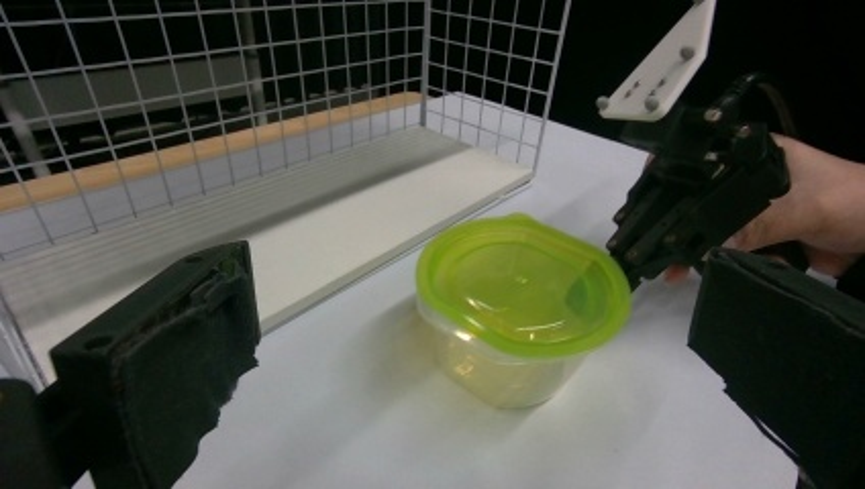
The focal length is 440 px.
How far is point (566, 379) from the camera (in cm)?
24.4
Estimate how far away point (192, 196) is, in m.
0.349
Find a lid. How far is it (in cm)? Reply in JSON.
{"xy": [527, 288], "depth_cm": 24.4}
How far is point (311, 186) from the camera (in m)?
0.377
